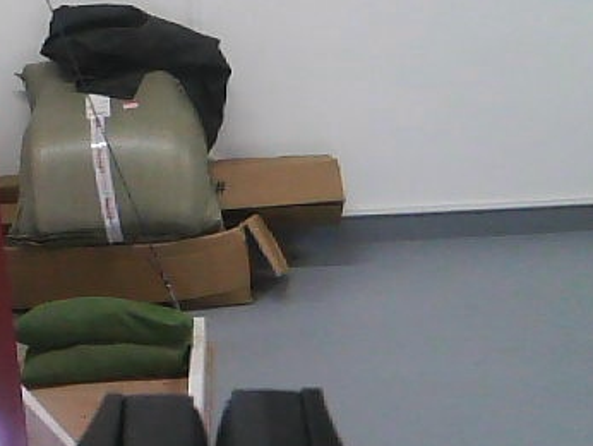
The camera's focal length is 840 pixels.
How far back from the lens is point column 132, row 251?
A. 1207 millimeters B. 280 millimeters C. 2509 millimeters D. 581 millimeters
C

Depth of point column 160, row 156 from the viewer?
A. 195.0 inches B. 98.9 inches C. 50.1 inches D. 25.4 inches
B

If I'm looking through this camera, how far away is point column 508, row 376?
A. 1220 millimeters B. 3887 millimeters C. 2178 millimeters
C

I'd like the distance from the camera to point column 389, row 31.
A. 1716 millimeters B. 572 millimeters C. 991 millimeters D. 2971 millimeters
D

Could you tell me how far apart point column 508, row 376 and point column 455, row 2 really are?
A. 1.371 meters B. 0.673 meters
A

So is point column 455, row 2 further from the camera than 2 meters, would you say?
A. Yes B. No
A

